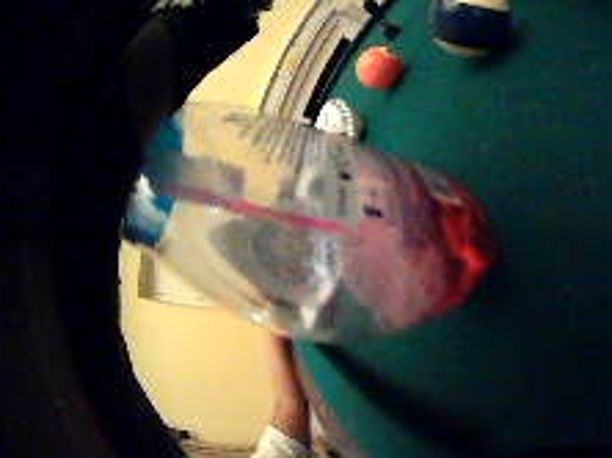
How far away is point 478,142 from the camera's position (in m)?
0.090

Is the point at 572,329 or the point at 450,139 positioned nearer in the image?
the point at 572,329

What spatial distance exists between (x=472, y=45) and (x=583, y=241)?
0.467ft

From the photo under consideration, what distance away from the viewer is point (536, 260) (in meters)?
0.049

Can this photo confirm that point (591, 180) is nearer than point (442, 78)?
Yes

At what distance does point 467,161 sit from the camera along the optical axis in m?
0.098

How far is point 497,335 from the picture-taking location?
0.063 m

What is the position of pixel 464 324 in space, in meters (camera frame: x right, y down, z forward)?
(0.081, 0.056, 0.086)

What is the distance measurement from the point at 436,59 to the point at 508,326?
244 mm

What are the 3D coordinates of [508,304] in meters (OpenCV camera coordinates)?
(0.087, 0.038, 0.060)

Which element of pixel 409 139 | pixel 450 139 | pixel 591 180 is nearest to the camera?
pixel 591 180

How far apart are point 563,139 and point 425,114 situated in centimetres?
13.1

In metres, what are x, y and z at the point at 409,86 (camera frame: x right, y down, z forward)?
(0.099, -0.164, 0.187)

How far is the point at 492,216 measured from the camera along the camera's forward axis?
76mm

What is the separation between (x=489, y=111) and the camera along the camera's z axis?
0.082 m

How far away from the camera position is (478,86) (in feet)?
0.299

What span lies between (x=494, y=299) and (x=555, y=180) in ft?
0.217

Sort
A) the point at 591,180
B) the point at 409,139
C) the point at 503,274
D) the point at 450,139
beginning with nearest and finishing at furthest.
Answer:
1. the point at 591,180
2. the point at 503,274
3. the point at 450,139
4. the point at 409,139

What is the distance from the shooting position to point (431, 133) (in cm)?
13.9

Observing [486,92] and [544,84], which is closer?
[544,84]

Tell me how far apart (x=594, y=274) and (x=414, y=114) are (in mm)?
198

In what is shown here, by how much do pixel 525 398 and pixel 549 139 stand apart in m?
0.129

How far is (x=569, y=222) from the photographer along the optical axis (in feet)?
0.114
